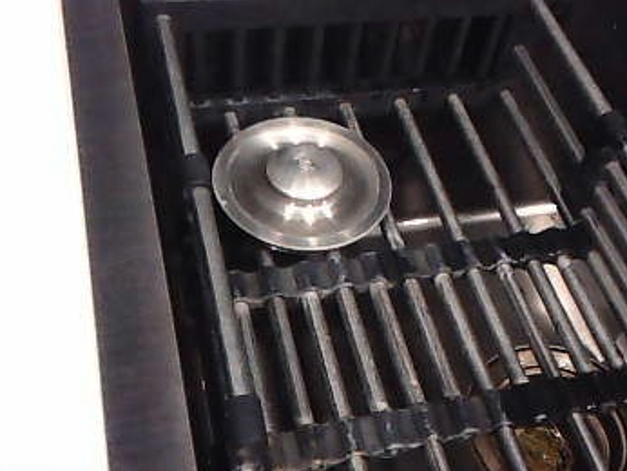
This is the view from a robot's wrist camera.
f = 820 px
i need the depth for the point at 178,330
Report lengths in cm. Round it.
The point at 178,330 sits about 27 cm away.

How far into the scene is the point at 615,240, counting from the camera? Report lengths in cm. Round it.
Maybe 37 cm.

Which sits closer to the camera, the point at 435,310 or the point at 444,122, in this frame?
The point at 435,310 is closer.

